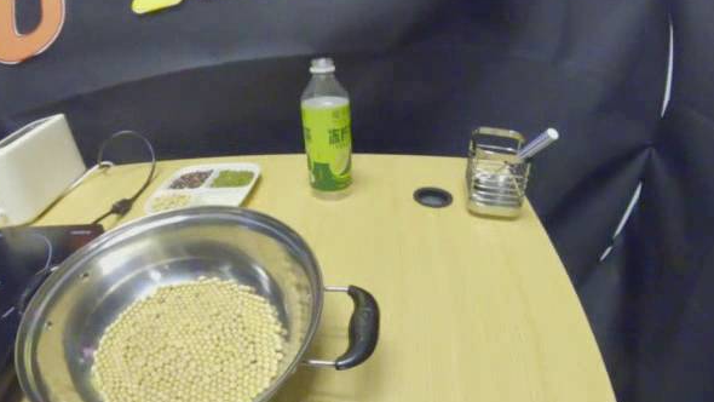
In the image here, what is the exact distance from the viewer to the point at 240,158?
0.705m

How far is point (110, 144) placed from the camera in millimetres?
703

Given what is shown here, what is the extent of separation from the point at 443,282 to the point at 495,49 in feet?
1.769

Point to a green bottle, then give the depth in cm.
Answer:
(327, 128), 48.4 cm

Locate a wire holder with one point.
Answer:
(499,181)

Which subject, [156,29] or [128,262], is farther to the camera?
[156,29]

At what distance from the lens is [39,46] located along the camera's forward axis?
587mm

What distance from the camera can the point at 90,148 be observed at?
739 millimetres

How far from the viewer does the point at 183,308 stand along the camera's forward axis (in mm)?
331

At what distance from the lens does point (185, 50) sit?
0.659m

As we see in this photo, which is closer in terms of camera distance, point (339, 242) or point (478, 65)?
point (339, 242)

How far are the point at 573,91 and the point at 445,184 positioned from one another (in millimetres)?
397

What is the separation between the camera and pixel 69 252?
35.5 cm

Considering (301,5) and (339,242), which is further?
(301,5)

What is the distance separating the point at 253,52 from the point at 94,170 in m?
0.418

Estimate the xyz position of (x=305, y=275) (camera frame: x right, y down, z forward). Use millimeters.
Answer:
(-40, 66, 295)

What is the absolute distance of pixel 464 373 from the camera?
0.930 ft

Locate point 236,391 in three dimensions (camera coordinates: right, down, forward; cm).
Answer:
(-9.2, 16.4, 25.2)

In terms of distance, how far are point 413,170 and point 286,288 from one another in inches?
14.58
